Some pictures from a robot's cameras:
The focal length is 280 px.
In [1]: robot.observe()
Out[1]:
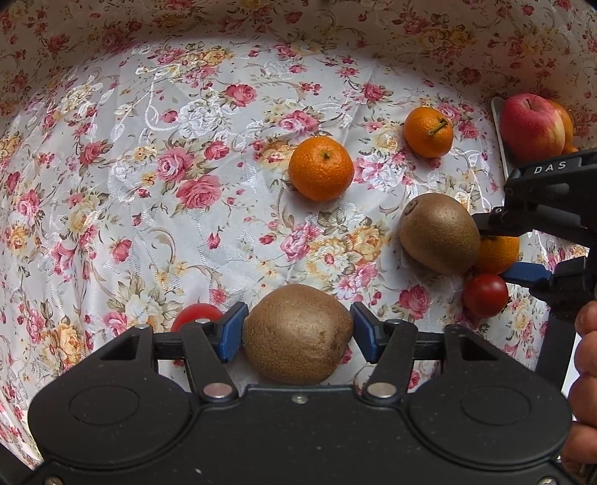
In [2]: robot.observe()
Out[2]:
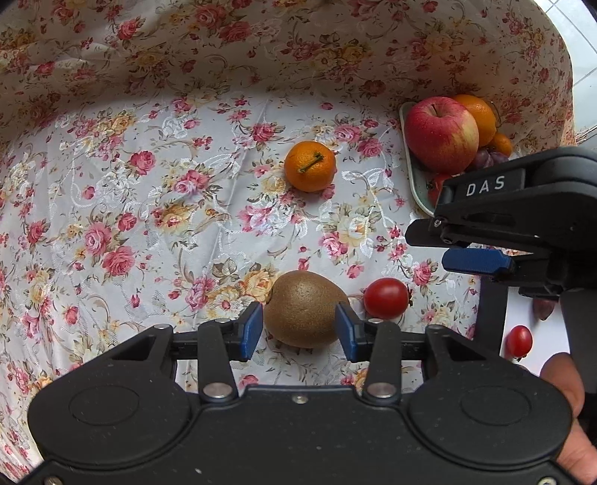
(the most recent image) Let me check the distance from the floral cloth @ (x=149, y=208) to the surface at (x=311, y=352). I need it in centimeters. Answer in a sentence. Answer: Going straight from the floral cloth @ (x=149, y=208) to the surface at (x=311, y=352) covers 17.1 cm.
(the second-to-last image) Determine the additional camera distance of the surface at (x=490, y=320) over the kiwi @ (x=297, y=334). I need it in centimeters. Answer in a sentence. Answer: The surface at (x=490, y=320) sits deeper in the scene than the kiwi @ (x=297, y=334), by 6.6 cm.
